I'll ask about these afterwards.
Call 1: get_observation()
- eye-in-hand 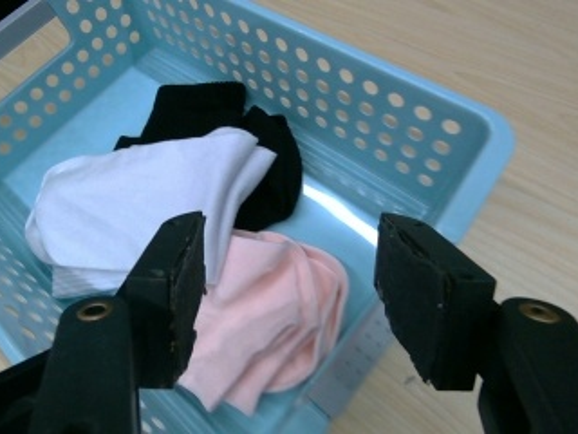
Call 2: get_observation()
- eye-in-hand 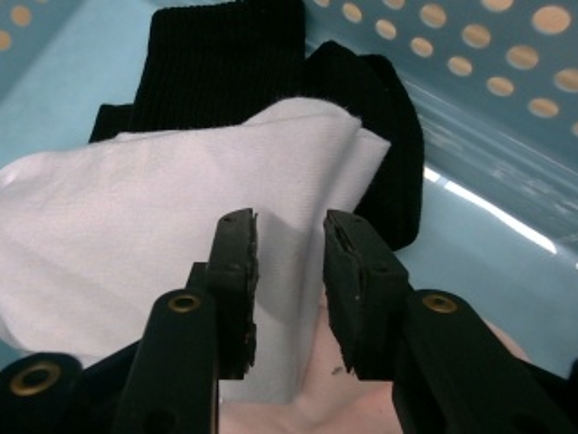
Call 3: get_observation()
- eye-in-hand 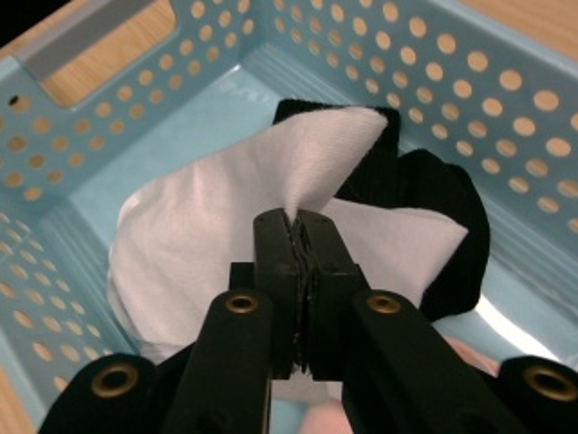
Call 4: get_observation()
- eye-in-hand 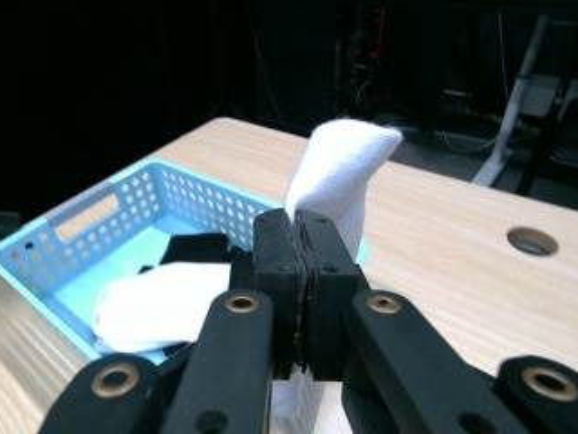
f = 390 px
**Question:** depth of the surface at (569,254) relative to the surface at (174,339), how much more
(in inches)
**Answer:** It's 4 in farther away.

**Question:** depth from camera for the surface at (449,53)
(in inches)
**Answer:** 59 in from the camera.

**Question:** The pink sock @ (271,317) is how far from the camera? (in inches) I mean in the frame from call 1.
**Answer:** Somewhere near 8 in.

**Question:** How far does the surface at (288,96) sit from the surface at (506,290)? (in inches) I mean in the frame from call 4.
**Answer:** 54 in

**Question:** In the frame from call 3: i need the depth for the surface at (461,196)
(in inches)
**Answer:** Its depth is about 7 in.

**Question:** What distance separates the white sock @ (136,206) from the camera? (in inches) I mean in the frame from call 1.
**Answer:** It's roughly 9 in from the lens.

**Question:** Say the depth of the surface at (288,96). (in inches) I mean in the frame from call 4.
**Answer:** Close to 65 in.

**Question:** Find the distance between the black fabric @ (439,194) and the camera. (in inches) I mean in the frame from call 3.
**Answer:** About 7 in.

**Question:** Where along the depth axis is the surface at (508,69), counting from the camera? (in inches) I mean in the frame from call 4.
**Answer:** Around 72 in.

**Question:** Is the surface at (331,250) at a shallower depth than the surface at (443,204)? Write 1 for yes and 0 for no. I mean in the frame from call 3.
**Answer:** 1

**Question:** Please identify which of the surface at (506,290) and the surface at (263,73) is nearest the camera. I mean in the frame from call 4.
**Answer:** Pretty sure it's the surface at (506,290).

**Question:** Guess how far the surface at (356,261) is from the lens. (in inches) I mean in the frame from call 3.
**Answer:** Close to 7 in.

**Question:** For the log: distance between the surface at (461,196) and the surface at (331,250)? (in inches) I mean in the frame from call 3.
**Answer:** roughly 5 in

